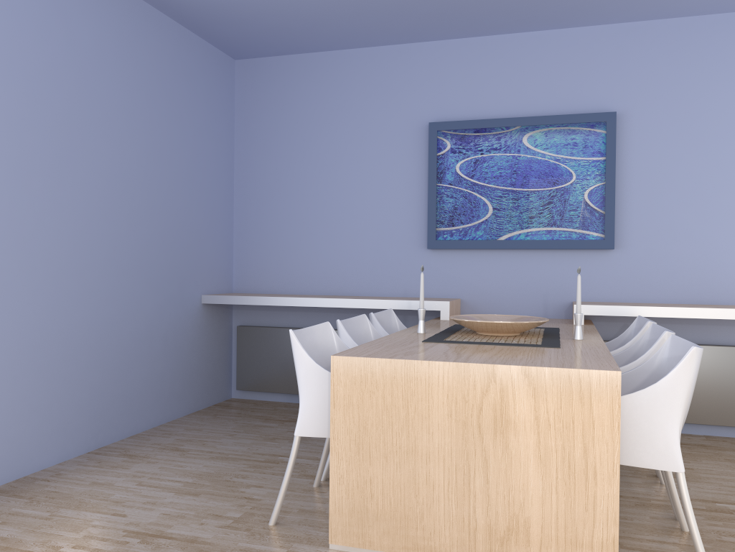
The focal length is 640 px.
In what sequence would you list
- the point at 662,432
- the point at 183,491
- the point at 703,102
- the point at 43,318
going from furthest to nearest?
the point at 703,102 → the point at 43,318 → the point at 183,491 → the point at 662,432

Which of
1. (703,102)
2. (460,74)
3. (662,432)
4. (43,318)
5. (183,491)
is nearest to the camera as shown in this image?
(662,432)

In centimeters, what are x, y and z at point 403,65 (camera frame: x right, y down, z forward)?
(26, -155, 467)

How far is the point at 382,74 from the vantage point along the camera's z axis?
4.72 meters

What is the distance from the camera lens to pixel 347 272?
4809 millimetres

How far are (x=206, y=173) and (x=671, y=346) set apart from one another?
11.1 feet

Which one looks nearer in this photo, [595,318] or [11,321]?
[11,321]

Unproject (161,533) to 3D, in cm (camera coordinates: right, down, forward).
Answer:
(-80, 100, 248)

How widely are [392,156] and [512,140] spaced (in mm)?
874

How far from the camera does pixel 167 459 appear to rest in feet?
11.3

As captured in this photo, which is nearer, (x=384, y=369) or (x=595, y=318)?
(x=384, y=369)

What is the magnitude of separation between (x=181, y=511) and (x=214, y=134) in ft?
9.71

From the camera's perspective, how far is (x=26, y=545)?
2.36 m

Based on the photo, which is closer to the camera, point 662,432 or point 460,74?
point 662,432

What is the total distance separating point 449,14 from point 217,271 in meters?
2.47

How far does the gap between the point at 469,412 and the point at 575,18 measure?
10.1 ft

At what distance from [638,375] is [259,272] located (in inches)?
124

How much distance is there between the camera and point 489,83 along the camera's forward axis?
449cm

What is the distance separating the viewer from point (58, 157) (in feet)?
10.9

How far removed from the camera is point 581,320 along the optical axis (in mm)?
3010

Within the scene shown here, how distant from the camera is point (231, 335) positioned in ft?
16.7

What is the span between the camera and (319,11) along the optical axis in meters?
4.09

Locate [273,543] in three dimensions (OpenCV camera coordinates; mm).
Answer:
(-357, 1009, 2410)
